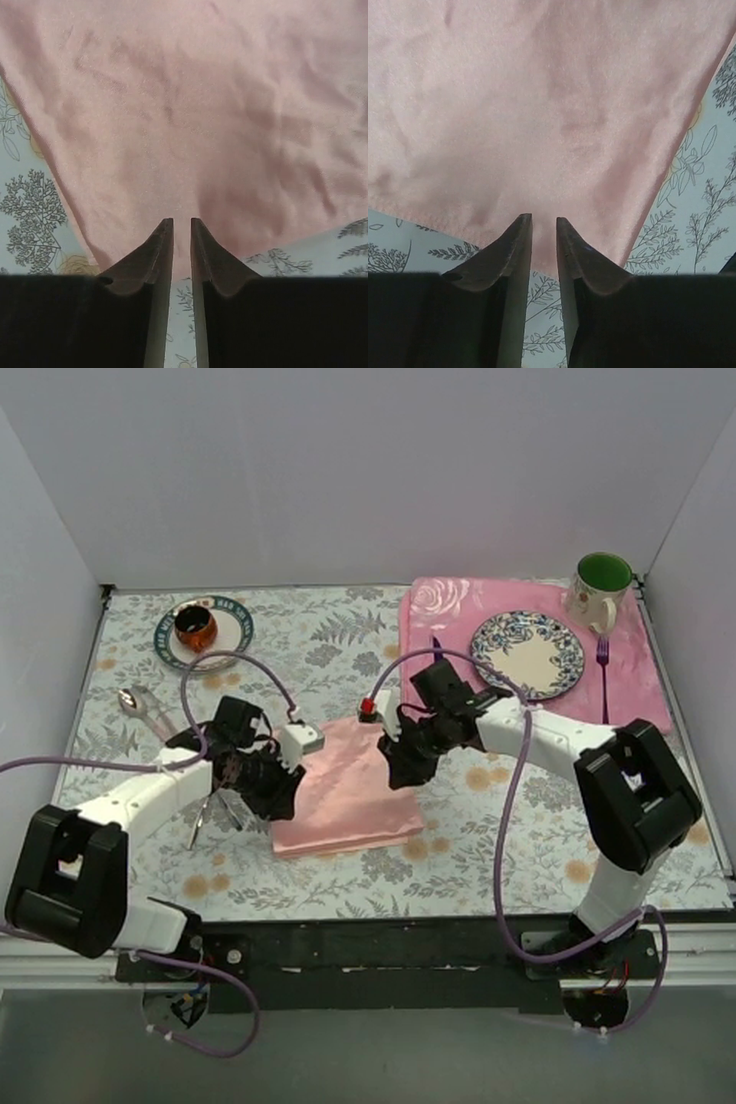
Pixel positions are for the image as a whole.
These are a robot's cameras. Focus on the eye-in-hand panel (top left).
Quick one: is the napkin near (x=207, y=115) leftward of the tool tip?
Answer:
nope
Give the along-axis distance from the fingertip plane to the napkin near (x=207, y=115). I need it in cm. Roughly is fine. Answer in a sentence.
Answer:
Ignoring sideways offset, the napkin near (x=207, y=115) is ahead of the fingertips along the gripper's pointing direction by 7 centimeters.
